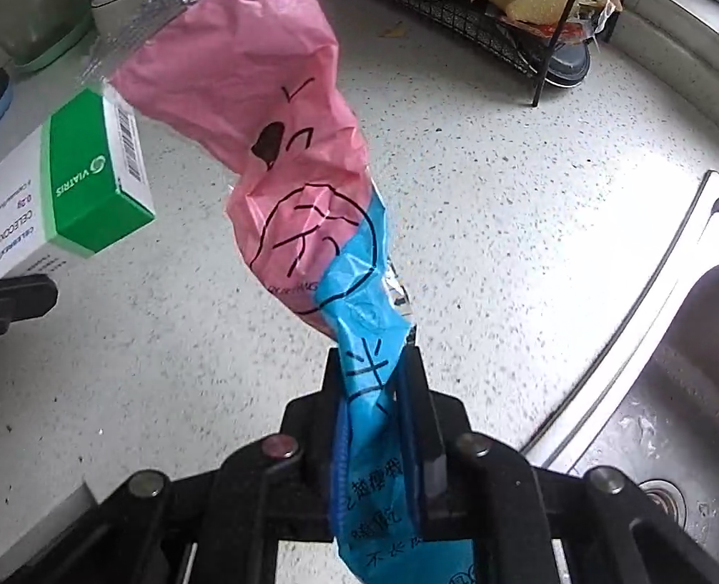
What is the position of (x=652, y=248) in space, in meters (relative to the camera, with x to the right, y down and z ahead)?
(0.172, -0.022, 0.214)

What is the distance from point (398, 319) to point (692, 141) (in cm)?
28.8

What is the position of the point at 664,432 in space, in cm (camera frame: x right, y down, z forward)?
(16.5, 8.2, 18.9)

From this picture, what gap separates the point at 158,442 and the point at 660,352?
27.3 cm

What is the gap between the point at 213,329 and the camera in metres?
0.218

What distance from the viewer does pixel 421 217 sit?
229mm

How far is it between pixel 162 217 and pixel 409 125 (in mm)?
160

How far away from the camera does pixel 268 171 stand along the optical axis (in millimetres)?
98

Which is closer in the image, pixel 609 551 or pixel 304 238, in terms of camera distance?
pixel 609 551

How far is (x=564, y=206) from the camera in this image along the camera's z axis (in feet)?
0.740

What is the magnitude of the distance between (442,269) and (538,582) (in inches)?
7.16

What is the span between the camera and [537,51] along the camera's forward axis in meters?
0.242

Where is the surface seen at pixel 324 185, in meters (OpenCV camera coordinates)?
(-0.008, -0.024, 0.097)

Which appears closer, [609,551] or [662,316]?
[609,551]

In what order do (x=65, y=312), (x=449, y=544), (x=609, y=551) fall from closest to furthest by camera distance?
1. (x=609, y=551)
2. (x=449, y=544)
3. (x=65, y=312)

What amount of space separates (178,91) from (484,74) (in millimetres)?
236

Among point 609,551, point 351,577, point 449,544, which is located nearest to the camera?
point 609,551

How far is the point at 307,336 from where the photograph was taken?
0.703 feet

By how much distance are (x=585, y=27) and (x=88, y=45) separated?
1.423 feet

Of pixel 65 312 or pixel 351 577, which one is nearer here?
pixel 351 577

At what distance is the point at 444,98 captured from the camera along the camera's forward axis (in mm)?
253

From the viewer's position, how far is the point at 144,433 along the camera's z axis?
0.669 ft

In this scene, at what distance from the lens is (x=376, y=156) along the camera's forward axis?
0.793 feet
